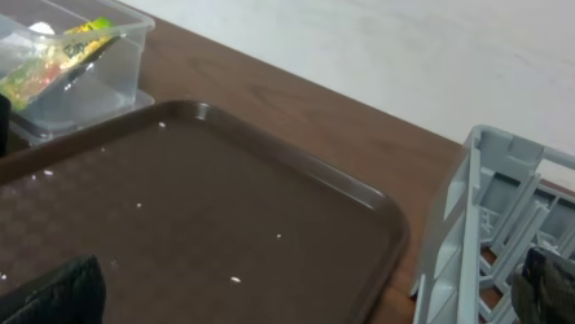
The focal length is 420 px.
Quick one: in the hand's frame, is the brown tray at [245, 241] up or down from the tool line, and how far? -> The gripper should go 146 millimetres down.
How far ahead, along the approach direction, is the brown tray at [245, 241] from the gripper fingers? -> Around 197 millimetres forward.
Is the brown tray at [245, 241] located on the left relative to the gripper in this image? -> yes
